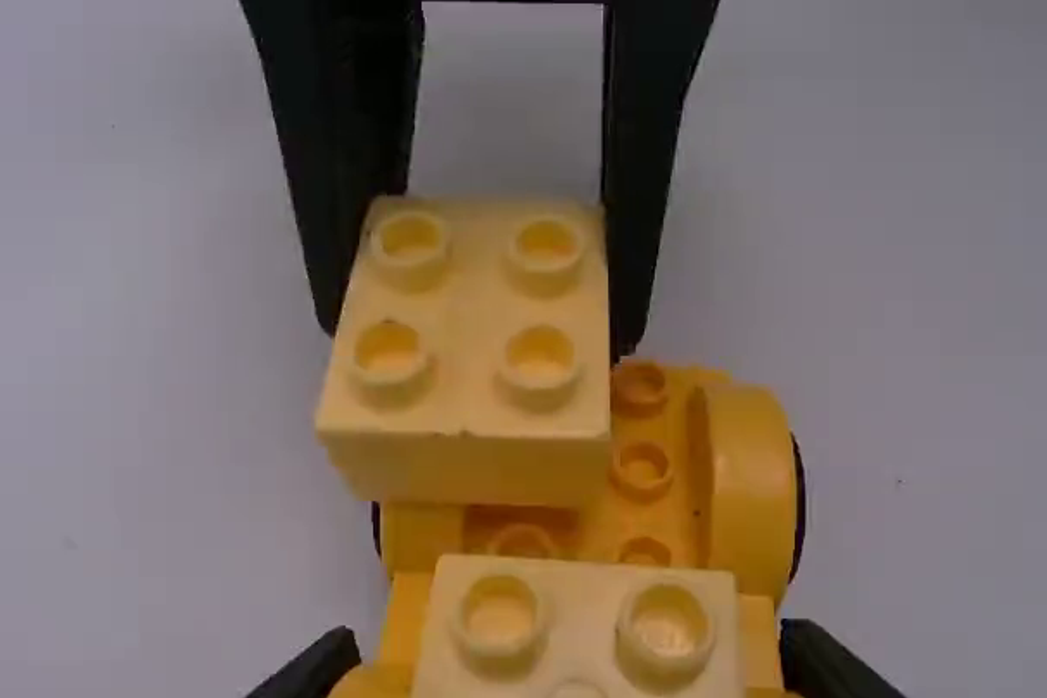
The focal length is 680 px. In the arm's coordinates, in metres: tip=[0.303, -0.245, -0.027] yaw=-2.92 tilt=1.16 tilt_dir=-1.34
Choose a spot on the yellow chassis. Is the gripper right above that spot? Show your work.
Yellow chassis: at (672, 498)
Where the gripper would land: (571, 662)
Gap right in the picture ≈ 0.014 m
Gap up in the picture ≈ 0.018 m
Picture right, in the arm's axes = (cos(yaw), sin(yaw)) = (cos(-2.92), sin(-2.92)) = (-0.976, -0.220)
Picture up, in the arm's axes = (-sin(yaw), cos(yaw)) = (0.220, -0.976)
Move = gap right × picture right + gap up × picture up = 0.014 × (-0.976, -0.220) + 0.018 × (0.220, -0.976) = (-0.010, -0.021) m
Goal = tip + move = (0.303, -0.245) + (-0.010, -0.021) = (0.293, -0.266) m
Length of the move = √((-0.010)² + (-0.021)²) = 0.023 m
Lined up (within 0.02 m)? 0.023 ≥ 0.02, so no
